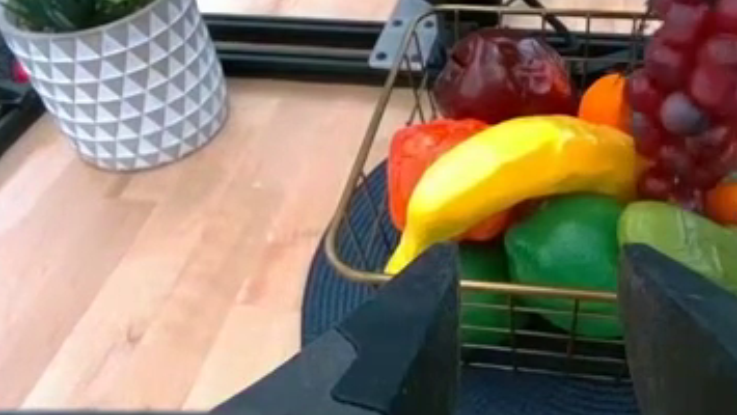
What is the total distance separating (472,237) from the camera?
325 mm

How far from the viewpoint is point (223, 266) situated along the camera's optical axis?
474mm

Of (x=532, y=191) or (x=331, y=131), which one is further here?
(x=331, y=131)

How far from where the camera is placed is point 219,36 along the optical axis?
656mm

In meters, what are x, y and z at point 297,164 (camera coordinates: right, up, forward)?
(-0.052, 0.034, 0.533)

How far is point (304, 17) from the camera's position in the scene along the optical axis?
684 millimetres

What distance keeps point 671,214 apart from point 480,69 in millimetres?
153

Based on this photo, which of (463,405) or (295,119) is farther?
(295,119)

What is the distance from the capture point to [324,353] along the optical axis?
0.071 m

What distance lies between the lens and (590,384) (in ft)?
1.204

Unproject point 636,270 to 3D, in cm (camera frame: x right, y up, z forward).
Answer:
(3.7, -0.9, 9.0)

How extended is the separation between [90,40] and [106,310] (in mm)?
177

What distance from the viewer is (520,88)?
1.210 feet

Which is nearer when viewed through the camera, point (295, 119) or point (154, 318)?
point (154, 318)

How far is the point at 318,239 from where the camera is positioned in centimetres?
47.9

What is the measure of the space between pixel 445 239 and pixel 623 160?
0.092 m

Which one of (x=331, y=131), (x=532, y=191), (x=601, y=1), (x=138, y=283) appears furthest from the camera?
(x=601, y=1)

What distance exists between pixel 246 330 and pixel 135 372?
0.215ft

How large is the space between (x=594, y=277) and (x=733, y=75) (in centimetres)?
10.4

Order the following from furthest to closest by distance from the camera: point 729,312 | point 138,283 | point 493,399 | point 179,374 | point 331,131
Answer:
1. point 331,131
2. point 138,283
3. point 179,374
4. point 493,399
5. point 729,312

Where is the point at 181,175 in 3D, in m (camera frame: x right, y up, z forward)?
(-0.141, 0.026, 0.545)

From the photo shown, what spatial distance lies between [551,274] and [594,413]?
11.0 centimetres

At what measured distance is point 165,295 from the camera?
1.526ft
